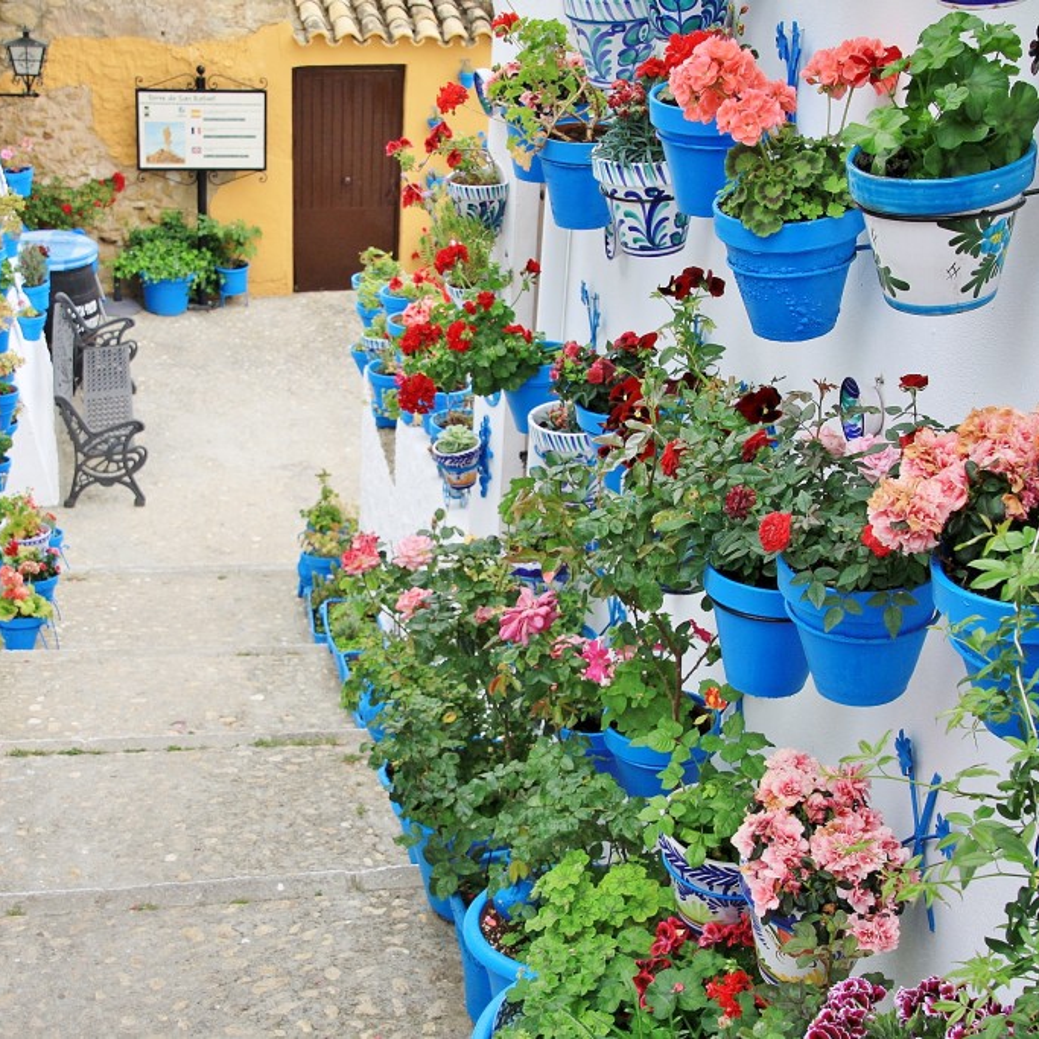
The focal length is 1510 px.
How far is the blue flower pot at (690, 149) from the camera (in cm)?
312.7
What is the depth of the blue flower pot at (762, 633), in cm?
276.2
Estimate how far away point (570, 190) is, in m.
4.312
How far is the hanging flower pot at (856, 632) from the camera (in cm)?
247.1
